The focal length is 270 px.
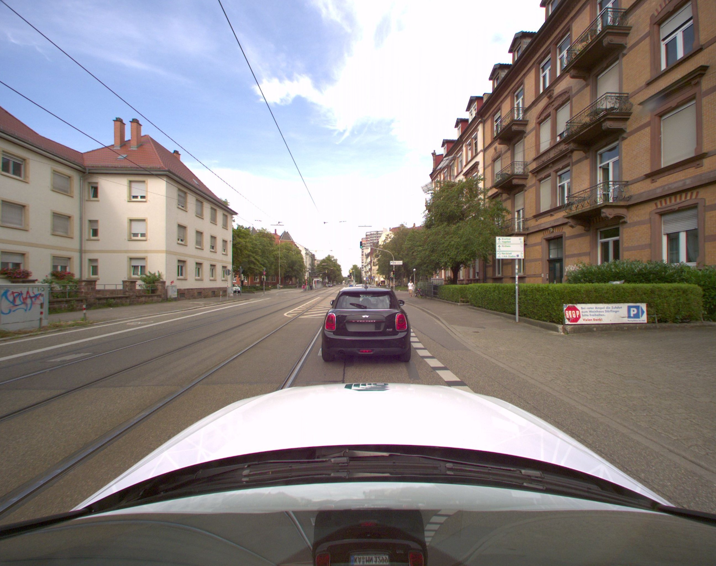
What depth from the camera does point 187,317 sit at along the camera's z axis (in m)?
12.3

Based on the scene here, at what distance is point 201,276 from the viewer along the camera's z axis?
86.7 ft

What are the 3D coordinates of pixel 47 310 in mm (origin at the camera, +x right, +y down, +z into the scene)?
(-11062, 1005, 9398)

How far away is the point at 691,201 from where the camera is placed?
914 centimetres

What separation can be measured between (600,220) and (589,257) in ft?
5.76

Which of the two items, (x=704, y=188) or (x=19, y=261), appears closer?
(x=704, y=188)

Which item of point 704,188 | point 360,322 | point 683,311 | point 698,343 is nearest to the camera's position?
point 360,322

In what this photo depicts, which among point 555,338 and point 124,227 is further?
point 124,227

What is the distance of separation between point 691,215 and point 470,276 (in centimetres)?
1656

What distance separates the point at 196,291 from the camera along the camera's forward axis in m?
25.3

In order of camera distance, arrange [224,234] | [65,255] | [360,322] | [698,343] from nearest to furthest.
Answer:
[360,322], [698,343], [65,255], [224,234]

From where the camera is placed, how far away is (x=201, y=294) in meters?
26.2

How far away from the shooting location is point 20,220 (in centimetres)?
1676

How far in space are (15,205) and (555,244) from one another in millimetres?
33064

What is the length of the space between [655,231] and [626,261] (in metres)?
1.37

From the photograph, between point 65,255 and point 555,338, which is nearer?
point 555,338

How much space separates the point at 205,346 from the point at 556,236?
17553 mm

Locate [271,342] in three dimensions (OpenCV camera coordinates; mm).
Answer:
(-2388, 1568, 6997)

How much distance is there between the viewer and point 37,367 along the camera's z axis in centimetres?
488

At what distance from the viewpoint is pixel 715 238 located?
28.1 ft

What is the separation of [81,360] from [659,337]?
508 inches

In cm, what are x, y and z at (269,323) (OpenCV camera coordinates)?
(-364, 161, 1045)

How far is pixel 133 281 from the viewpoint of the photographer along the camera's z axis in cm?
2090
